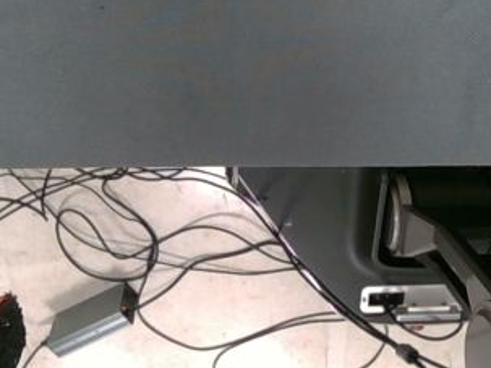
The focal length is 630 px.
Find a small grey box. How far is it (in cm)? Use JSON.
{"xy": [106, 312], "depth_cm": 145.6}
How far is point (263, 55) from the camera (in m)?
0.23
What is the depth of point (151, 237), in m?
1.41
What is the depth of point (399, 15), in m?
0.22
